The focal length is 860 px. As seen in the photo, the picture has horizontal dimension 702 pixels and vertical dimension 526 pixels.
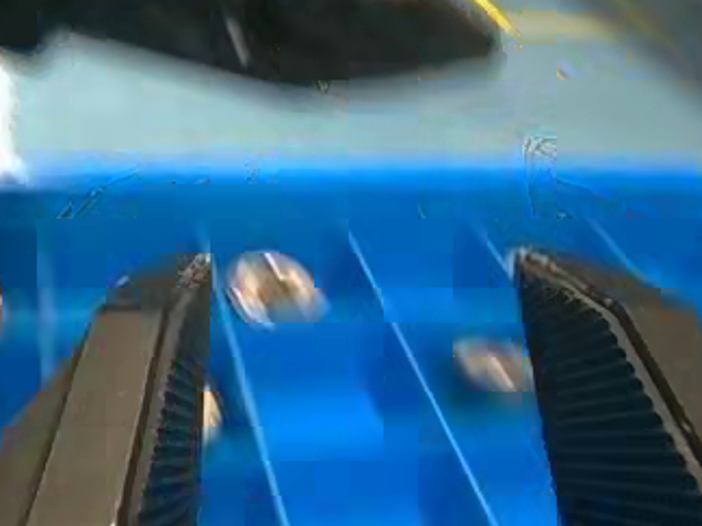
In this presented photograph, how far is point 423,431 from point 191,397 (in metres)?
0.164

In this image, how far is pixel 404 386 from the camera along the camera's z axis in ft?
0.832

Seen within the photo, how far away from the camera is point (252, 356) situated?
0.257 metres

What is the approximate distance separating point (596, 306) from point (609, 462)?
1.4cm

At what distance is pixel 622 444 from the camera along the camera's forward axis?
79mm

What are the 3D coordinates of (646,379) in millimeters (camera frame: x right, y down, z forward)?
(25, 10, 76)

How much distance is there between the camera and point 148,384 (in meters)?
0.071

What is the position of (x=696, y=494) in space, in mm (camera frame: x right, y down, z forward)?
(25, 17, 68)

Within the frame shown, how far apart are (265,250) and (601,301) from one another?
0.207m

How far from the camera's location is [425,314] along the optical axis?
269 millimetres

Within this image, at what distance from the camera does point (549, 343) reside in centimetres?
9.6

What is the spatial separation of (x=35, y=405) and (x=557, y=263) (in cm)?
5.6

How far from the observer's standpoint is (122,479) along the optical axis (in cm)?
6.4

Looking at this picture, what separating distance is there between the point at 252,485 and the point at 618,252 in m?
0.189

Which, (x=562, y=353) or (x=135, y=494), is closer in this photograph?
(x=135, y=494)

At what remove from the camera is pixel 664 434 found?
7.2 cm

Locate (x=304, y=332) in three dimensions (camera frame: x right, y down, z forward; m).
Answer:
(-0.014, 0.020, 0.255)

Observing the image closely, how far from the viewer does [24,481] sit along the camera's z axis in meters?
0.064
